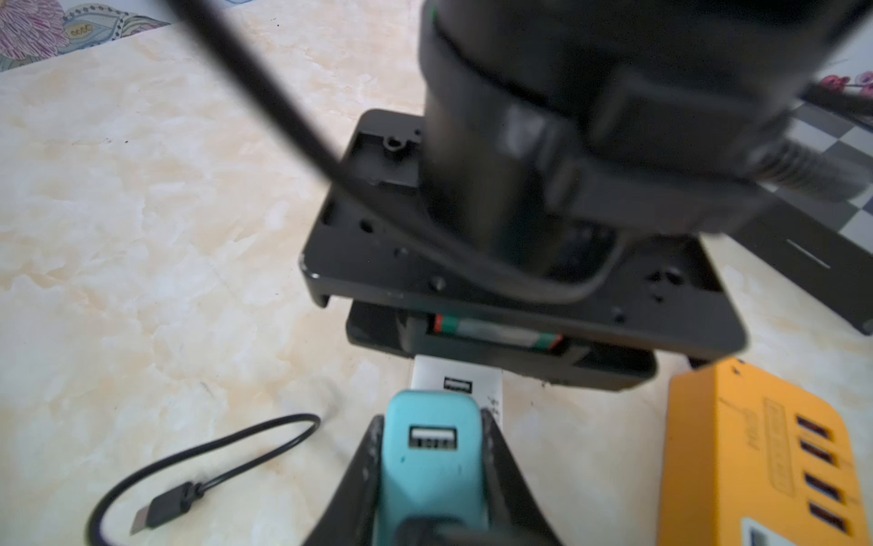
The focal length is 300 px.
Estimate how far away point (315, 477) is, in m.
0.133
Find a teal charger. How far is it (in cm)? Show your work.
Pixel: (432, 440)
Endpoints: (381, 469), (482, 463)
Span in pixels = √((482 - 381)² + (469 - 463)²) = 101 px
Physical span ≈ 2.5 cm
Distance = focal length × physical span / span in pixels = 300 × 2.5 / 101 = 7.4 cm
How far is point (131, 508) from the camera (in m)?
0.124
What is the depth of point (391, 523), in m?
0.072
